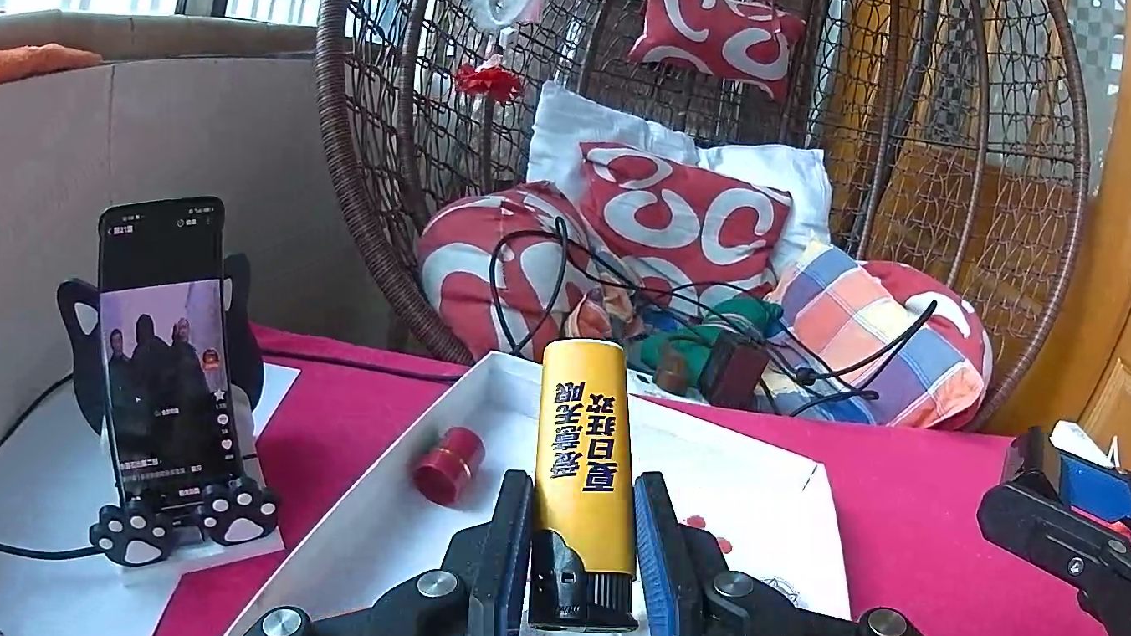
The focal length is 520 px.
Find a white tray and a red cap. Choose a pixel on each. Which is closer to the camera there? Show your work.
White tray: at (760, 495), depth ≈ 34.2 cm
Red cap: at (449, 465), depth ≈ 27.2 cm
Comparison: 27.2 < 34.2
Closer to the camera: red cap
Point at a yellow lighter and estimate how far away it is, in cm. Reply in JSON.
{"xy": [584, 465], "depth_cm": 12.0}
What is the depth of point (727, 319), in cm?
61.8
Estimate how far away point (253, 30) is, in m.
0.417
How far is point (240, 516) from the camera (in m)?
0.199
